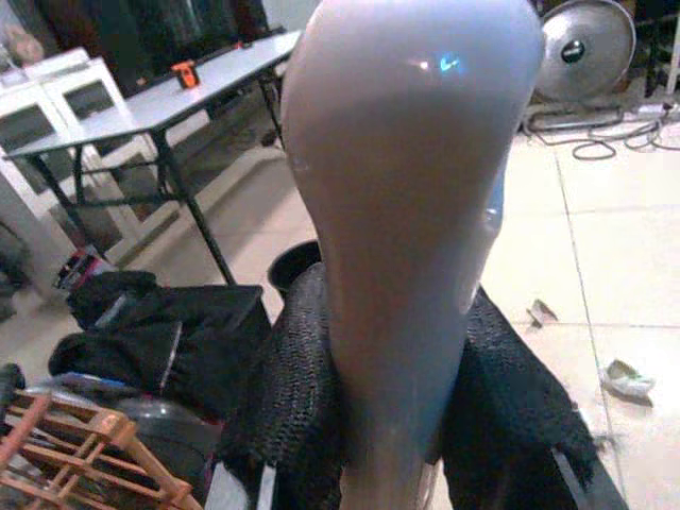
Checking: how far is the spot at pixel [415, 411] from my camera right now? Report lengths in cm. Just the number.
6.3
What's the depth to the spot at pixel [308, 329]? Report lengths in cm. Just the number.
6.6
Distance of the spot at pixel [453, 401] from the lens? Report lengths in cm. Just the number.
6.8
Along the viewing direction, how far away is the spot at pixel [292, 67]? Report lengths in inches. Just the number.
2.7
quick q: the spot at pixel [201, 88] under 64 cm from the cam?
no
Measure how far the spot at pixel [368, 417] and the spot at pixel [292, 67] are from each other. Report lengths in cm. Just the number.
5.5
